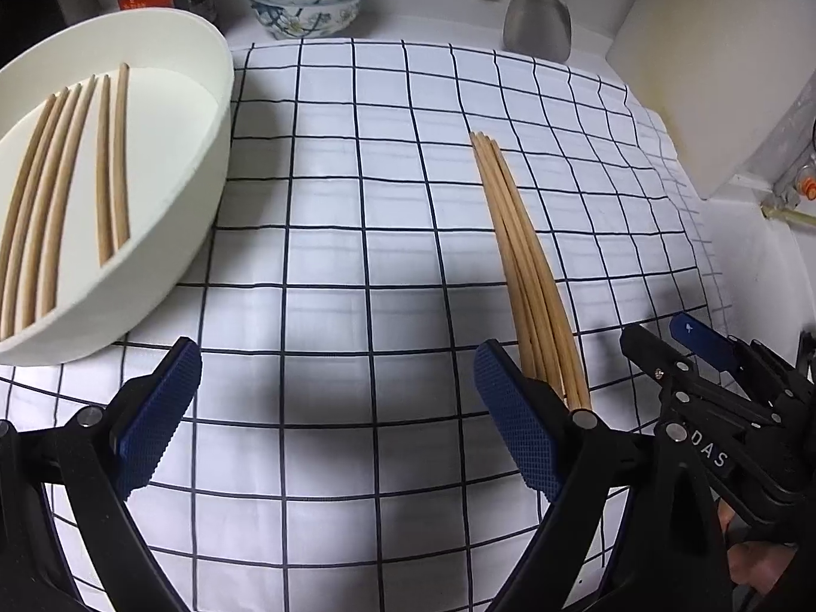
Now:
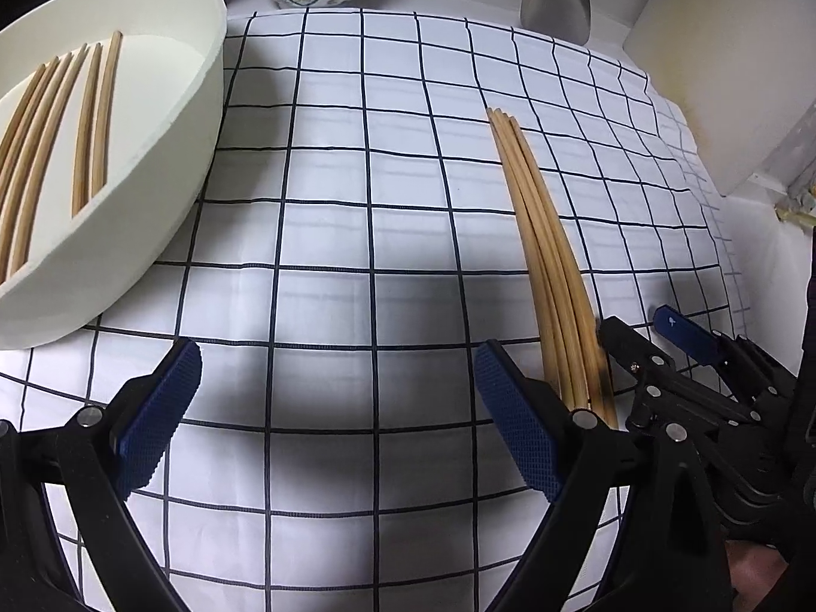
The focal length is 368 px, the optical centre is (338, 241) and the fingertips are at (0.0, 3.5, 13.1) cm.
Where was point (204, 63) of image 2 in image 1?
[217, 111]
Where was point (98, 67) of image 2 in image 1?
[108, 98]
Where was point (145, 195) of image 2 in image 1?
[173, 229]
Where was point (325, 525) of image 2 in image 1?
[333, 508]
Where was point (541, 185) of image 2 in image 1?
[518, 202]
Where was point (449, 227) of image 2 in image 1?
[435, 245]
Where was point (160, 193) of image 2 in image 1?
[184, 226]
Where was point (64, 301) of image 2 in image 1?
[98, 322]
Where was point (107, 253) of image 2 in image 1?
[140, 280]
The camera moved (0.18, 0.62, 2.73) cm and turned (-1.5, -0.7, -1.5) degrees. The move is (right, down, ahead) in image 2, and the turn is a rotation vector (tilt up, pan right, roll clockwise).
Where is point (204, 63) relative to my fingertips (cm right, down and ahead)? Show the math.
Same point in image 1: (217, 111)
Lens distortion: too large to triangulate
Estimated depth ≈ 13.3 cm
Right of the camera ≈ -5.6 cm
Down from the camera ≈ -7.4 cm
Offset = (right, down, depth) - fingertips = (-5.6, -7.4, 13.3) - (0.0, 3.5, 13.1) = (-5.6, -10.9, 0.2) cm
If I closed now, would that point be between the fingertips? no
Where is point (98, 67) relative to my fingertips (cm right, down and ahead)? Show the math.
Same point in image 1: (108, 98)
Lens distortion: too large to triangulate
Estimated depth ≈ 21.9 cm
Right of the camera ≈ -18.8 cm
Down from the camera ≈ -13.6 cm
Offset = (right, down, depth) - fingertips = (-18.8, -13.6, 21.9) - (0.0, 3.5, 13.1) = (-18.8, -17.1, 8.8) cm
If I closed now, would that point be between the fingertips? no
